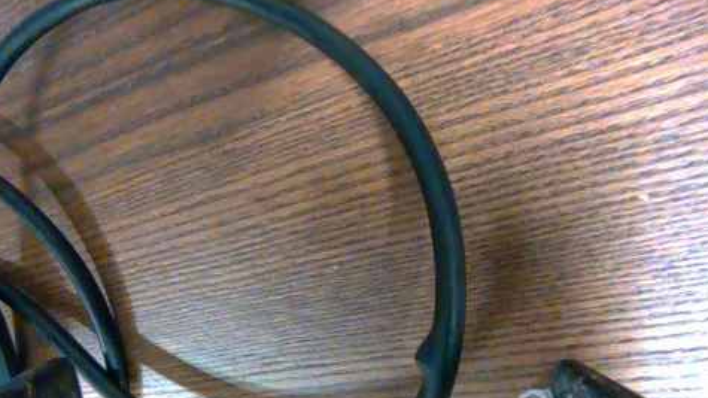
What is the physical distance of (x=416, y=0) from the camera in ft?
0.34

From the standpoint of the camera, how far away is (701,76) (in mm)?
89

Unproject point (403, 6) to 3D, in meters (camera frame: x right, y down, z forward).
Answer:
(0.010, -0.040, 0.103)

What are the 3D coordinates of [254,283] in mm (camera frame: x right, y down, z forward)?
(-25, 22, 120)

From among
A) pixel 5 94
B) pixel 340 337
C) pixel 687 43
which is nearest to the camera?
pixel 687 43

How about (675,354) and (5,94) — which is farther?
(5,94)

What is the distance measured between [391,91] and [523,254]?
42 mm

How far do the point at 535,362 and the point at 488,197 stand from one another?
0.116 ft

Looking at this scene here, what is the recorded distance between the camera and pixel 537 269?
0.325 feet

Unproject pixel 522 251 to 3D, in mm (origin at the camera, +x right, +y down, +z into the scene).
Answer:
(34, 11, 100)

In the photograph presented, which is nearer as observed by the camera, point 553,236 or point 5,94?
point 553,236

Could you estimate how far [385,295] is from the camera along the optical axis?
0.361 feet

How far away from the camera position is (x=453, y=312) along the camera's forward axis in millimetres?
99

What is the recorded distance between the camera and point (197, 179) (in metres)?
0.12

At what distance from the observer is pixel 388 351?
11.1 cm

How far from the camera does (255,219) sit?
11.9cm

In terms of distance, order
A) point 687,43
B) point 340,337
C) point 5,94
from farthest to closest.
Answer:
point 5,94 → point 340,337 → point 687,43

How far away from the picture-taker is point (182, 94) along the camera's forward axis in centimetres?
12.2

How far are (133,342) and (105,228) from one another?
34 millimetres

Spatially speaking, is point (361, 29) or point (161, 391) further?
point (161, 391)

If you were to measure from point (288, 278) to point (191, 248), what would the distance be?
0.03 meters

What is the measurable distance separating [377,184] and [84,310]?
0.10 m

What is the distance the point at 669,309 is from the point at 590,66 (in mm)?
47
